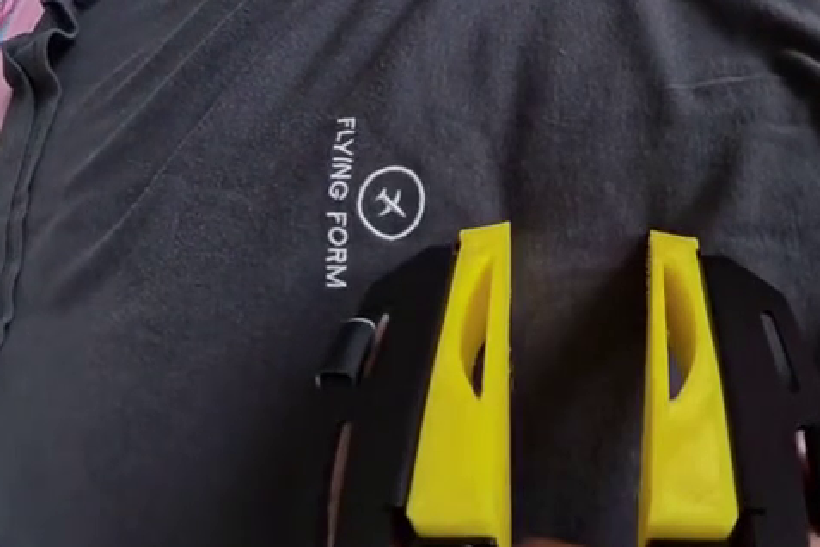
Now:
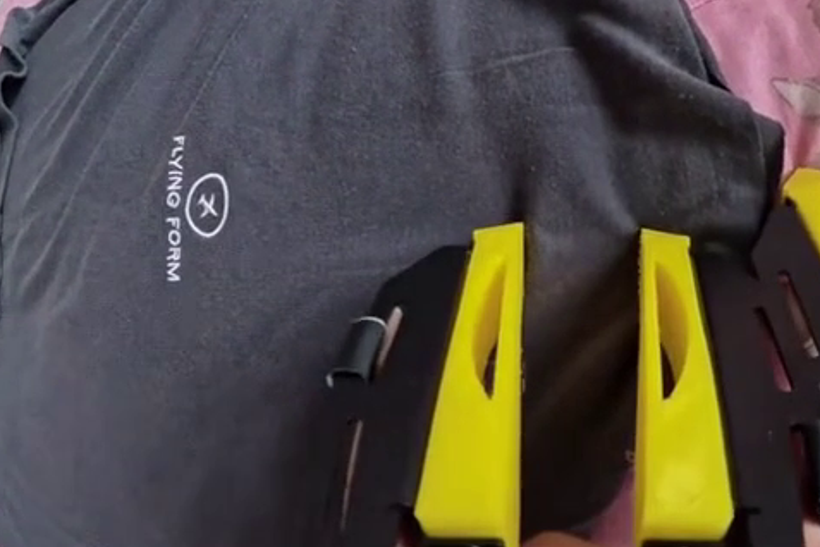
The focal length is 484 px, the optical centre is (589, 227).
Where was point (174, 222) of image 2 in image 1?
[338, 218]
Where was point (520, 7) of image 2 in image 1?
[727, 35]
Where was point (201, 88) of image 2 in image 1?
[367, 66]
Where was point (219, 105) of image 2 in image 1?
[397, 86]
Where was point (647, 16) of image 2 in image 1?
out of view
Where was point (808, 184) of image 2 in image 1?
out of view
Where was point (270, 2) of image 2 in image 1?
out of view
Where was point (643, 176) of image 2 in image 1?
out of view
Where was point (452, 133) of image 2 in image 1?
[687, 143]
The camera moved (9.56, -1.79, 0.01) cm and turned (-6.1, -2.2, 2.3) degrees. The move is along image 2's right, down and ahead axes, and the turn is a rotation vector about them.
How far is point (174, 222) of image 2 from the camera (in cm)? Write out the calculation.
Same point in image 1: (338, 218)
Lens distortion: too large to triangulate
Depth by eye ≈ 16.9 cm
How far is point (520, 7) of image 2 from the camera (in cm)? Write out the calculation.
Same point in image 1: (727, 35)
Lens distortion: too large to triangulate
Depth by eye ≈ 19.2 cm
